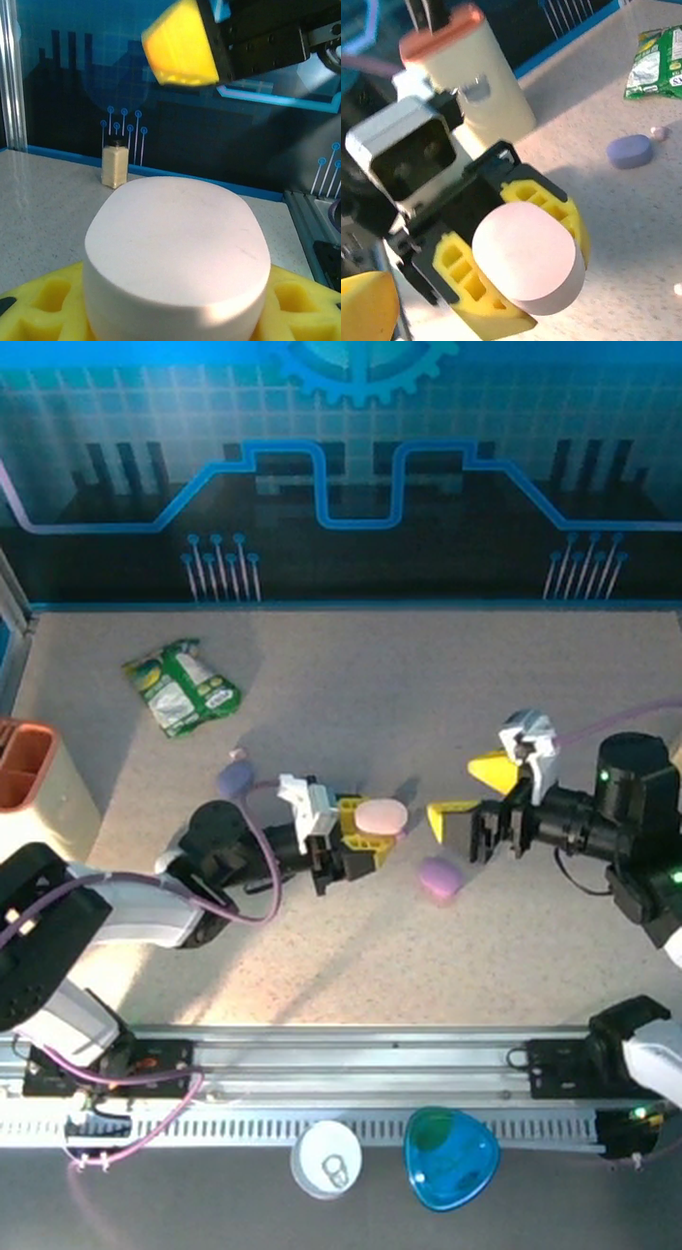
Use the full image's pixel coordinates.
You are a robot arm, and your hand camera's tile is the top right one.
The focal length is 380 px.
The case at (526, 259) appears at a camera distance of 0.170 m.
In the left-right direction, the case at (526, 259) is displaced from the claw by 0.019 m left.
